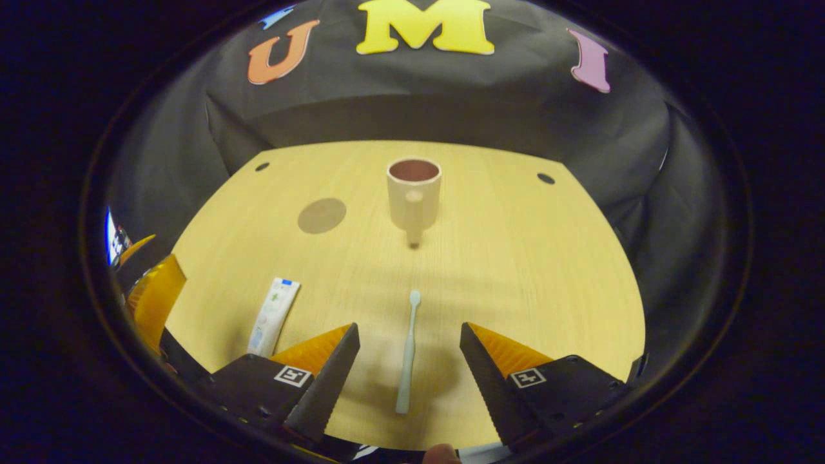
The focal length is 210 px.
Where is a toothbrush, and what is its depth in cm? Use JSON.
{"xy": [402, 403], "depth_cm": 16.6}
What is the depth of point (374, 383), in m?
0.188
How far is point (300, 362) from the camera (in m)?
0.085
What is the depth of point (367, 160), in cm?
46.5
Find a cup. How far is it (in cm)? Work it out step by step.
Location: (414, 173)
Edges: (389, 202), (438, 202)
Span in pixels = 438 − 389 = 49 px
Actual span ≈ 6.7 cm
Distance from the camera = focal length × actual span / span in pixels = 210 × 6.7 / 49 = 28.7 cm
